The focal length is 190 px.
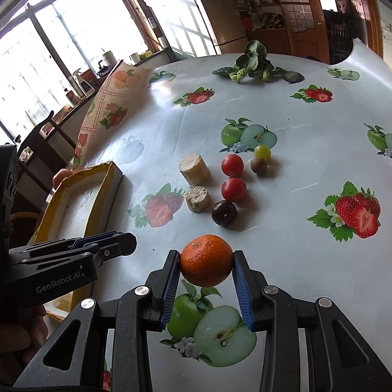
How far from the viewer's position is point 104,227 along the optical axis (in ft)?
0.900

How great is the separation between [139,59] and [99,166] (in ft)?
4.929

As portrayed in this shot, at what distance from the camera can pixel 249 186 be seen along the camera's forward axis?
226mm

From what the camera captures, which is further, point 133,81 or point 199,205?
point 133,81

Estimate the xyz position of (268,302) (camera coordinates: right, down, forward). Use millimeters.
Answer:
(30, 45, 64)

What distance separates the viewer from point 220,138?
294 mm

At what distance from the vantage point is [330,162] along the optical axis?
0.196 meters

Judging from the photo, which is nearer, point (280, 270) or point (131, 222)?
point (280, 270)

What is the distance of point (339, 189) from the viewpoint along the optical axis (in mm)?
170

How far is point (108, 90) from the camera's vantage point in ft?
1.494

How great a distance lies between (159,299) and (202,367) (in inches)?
4.68

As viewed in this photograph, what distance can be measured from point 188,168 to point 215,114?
15.0 centimetres

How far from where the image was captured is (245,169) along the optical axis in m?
0.245

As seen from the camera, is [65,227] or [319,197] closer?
[319,197]

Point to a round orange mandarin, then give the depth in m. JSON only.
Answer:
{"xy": [207, 260], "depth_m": 0.100}

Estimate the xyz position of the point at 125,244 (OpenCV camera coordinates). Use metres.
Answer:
(-0.070, 0.047, 0.170)

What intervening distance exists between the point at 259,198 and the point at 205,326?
152 mm

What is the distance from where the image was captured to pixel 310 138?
23.1 cm
